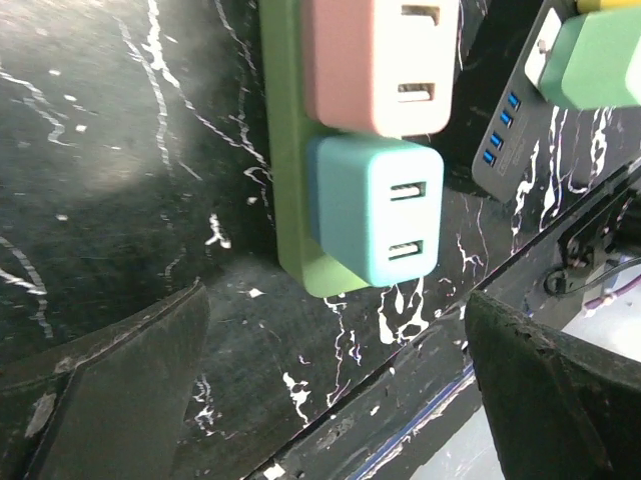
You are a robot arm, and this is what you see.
Which is further off, pixel (133, 161) or pixel (357, 311)? pixel (357, 311)
What's the range from the camera to pixel (59, 444) (centimetres)? A rough figure will do. roughly 7 cm
Distance of pixel (495, 387) from the lens (centimetres)? A rough figure will do. roughly 12 cm
please estimate depth for pixel (170, 38)
In centimetres, please. A rough figure will do. roughly 15 cm
